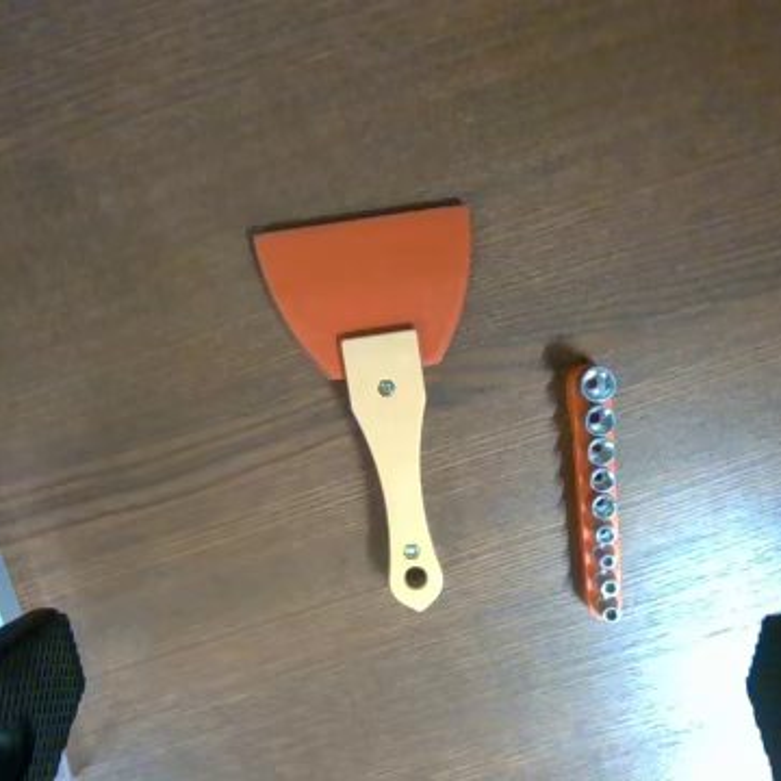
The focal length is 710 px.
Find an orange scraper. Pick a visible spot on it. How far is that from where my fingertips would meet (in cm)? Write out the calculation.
Where the fingertips would meet: pixel (406, 646), depth ≈ 9.5 cm
Orange scraper: pixel (367, 272), depth ≈ 32.0 cm
Forward = object depth − fingertip depth = 32.0 − 9.5 = 22.5 cm
Right of the fingertips ≈ -1.8 cm
Down from the fingertips ≈ -8.7 cm
Distance = √(forward² + right² + down²) = √(22.5² + (-1.8)² + (-8.7)²) = 24.2 cm
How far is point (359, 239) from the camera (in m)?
0.320
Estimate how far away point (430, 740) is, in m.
0.348
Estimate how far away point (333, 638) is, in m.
0.342
